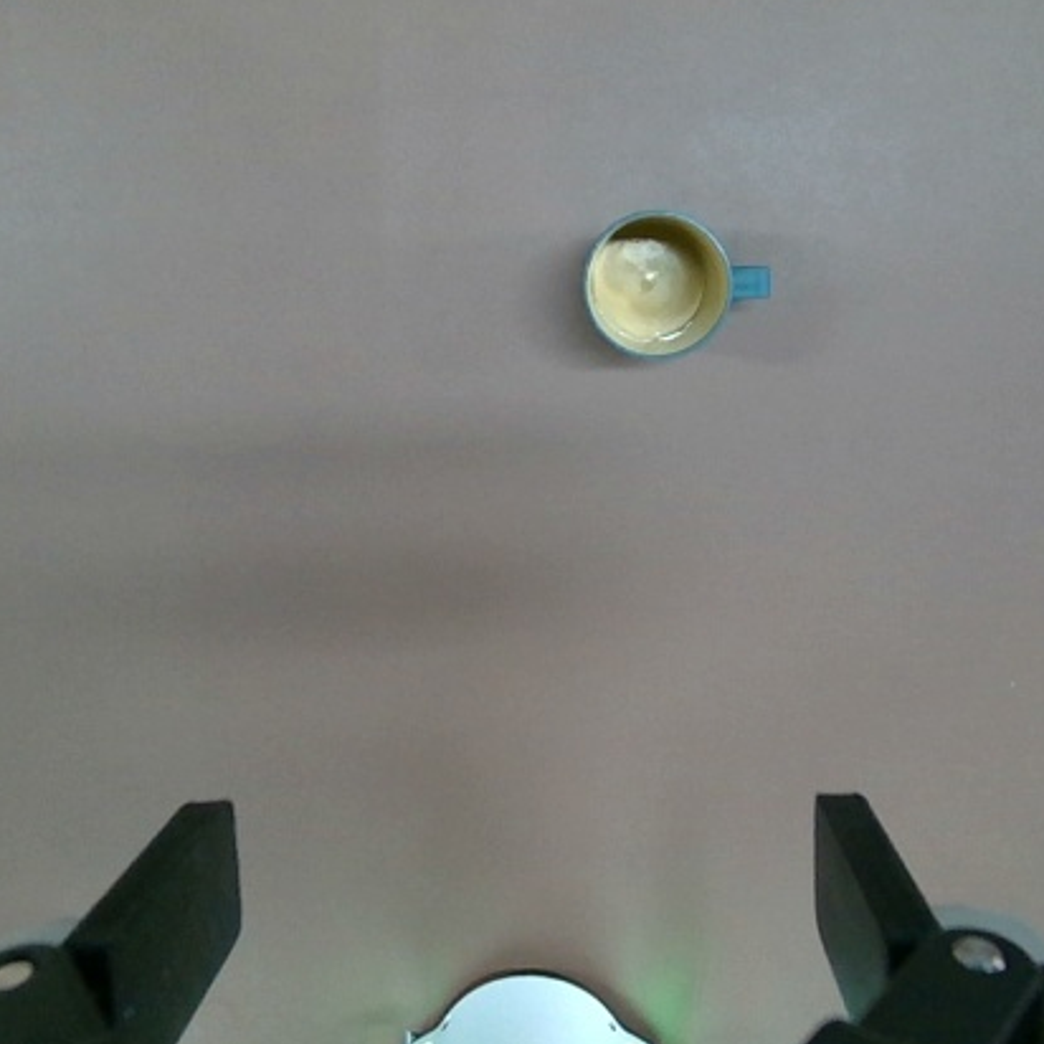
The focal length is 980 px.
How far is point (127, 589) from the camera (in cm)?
67.6
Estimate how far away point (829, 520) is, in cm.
66.0
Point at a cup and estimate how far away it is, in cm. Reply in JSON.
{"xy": [662, 277], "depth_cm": 62.8}
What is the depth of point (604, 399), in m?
0.647
